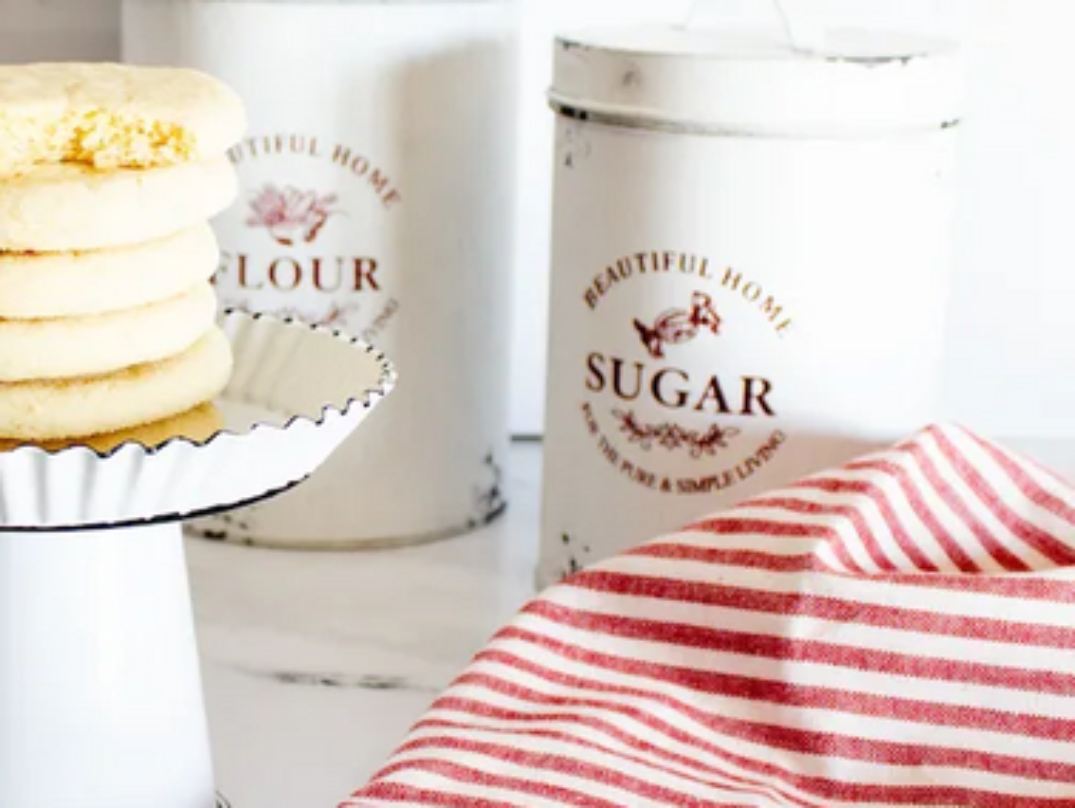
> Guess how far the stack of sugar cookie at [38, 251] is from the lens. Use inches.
Approx. 27in
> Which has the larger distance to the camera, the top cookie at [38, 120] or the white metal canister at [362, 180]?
The white metal canister
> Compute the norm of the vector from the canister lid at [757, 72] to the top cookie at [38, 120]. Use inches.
Approx. 9in
